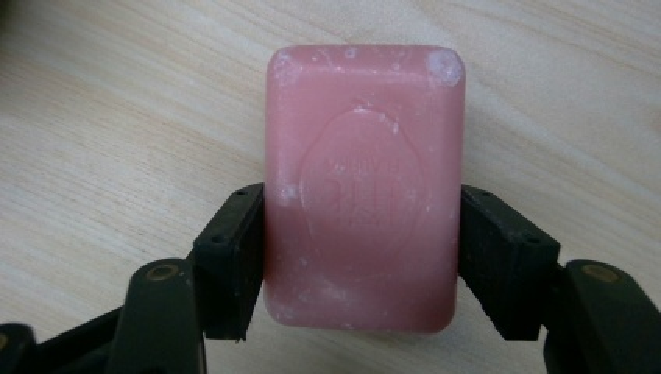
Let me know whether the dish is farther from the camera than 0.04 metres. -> I can't find the dish in this picture.
